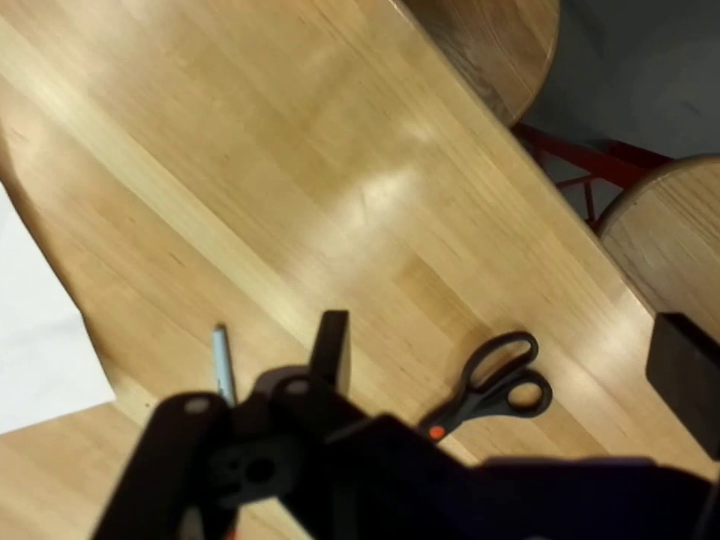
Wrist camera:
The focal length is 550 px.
camera to point (x=59, y=240) distance pls
I need it in cm.
Answer:
37.5
Depth of point (x=148, y=387) from the viewer? I need it in cm.
Answer:
40.7
does the camera sit more than 70cm from point (x=166, y=352)
(Y/N)
Answer:
N
From the camera, how far is point (x=672, y=426)? I need it in cm.
Answer:
41.9
What distance is point (x=110, y=56) from the camera at? I need it in cm.
Answer:
34.2
Range to point (x=483, y=64)? I need it in cm.
Answer:
66.1
depth from camera for point (x=460, y=289)
I need it in cm.
Answer:
38.7
